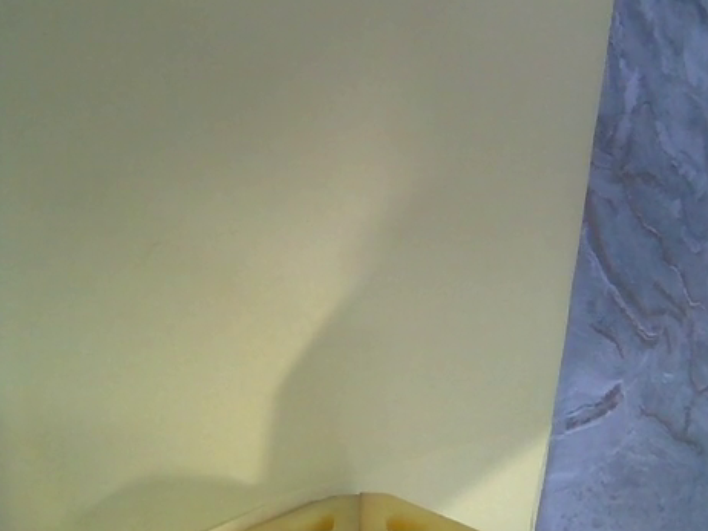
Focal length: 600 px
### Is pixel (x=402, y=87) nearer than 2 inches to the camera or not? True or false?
False

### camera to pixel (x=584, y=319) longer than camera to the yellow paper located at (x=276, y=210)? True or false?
True

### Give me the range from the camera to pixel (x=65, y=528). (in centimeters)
About 6.6 centimeters

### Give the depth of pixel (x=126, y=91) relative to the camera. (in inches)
About 2.6 inches

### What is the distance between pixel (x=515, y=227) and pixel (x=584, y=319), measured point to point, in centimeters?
About 3.4 centimeters

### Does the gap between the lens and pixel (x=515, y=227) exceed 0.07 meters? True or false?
True

